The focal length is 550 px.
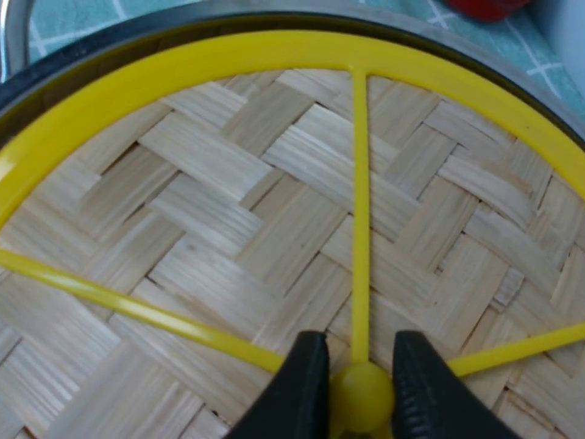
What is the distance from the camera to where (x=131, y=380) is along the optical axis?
111 mm

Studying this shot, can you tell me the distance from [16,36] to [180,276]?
134 millimetres

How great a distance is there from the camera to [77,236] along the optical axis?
4.84 inches

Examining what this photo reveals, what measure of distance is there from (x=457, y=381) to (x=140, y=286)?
2.64 inches

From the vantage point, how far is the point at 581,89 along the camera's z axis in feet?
1.02

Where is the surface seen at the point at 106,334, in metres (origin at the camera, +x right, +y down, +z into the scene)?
(-0.037, 0.023, 0.114)

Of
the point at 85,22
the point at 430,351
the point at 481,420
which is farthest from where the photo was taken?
the point at 85,22

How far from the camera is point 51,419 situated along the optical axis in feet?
0.36

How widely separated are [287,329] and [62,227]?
0.174 ft

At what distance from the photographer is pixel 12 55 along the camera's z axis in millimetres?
202

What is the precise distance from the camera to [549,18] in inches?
12.61

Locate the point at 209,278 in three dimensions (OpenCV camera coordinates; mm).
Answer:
(-17, 13, 119)

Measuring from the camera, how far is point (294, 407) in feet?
0.28

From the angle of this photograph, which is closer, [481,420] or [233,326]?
[481,420]

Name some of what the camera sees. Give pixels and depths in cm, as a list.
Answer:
- small rounded hub (362, 390): 10.5 cm

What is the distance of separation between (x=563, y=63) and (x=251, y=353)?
291 millimetres

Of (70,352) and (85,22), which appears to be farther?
(85,22)

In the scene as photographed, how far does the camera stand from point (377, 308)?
0.12m
